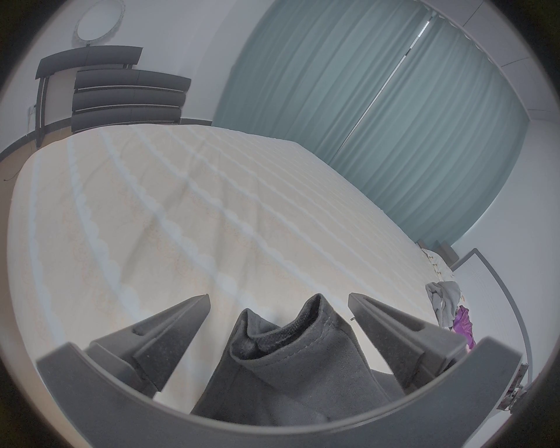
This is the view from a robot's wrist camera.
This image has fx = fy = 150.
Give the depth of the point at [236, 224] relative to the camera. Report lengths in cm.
About 20.7 cm from the camera.
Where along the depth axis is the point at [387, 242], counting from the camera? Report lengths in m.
Estimated at 0.535 m.
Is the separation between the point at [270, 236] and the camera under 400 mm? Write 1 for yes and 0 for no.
1
